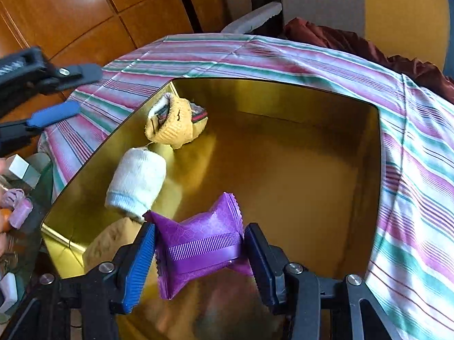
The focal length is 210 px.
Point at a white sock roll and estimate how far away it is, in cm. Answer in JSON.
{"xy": [137, 182], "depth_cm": 18.8}
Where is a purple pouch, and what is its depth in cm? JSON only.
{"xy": [201, 240], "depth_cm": 10.3}
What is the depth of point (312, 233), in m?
0.15
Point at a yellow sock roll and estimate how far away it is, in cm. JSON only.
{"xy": [175, 129], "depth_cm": 21.7}
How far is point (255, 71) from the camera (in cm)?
31.6
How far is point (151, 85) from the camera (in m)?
0.41
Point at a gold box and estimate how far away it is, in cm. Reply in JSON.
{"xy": [375, 172], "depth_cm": 11.7}
